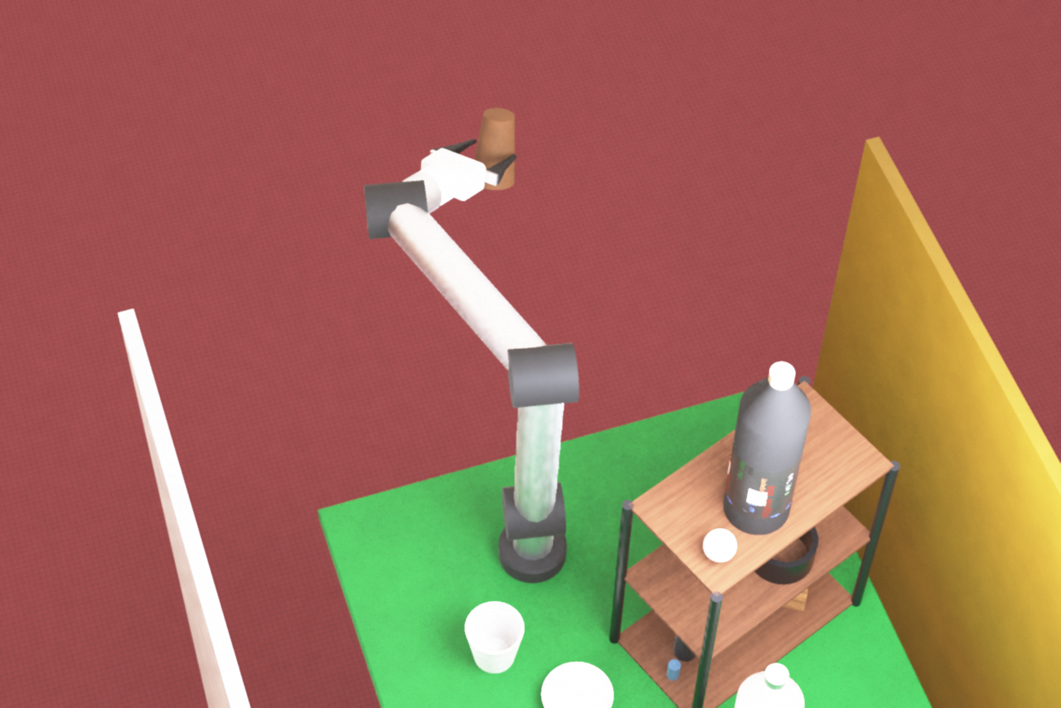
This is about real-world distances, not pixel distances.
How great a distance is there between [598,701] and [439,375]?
5.042ft

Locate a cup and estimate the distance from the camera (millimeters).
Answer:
(496, 143), 3263 millimeters

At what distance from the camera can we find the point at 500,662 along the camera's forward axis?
10.398ft

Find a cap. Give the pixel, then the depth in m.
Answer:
[673, 670], 3.175 m

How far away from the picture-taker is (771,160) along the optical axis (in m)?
4.966

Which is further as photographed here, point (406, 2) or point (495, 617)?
point (406, 2)

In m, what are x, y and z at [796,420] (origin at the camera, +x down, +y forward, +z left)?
(0.081, 2.717, -0.323)

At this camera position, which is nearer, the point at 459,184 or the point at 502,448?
the point at 459,184

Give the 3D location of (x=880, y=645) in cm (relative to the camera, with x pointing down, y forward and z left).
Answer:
(42.2, 324.4, -50.7)

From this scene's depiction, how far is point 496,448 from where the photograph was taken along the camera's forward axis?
178.07 inches

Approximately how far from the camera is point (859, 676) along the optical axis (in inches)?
126.59

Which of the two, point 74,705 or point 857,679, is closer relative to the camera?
point 857,679

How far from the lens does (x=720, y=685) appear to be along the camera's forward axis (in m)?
3.198

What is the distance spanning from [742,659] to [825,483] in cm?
38.6

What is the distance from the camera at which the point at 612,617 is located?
318.0 cm

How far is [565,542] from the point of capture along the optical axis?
10.813 feet

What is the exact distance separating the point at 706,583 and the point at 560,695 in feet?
1.354

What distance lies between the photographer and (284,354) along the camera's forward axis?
15.242 feet

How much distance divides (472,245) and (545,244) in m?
0.157
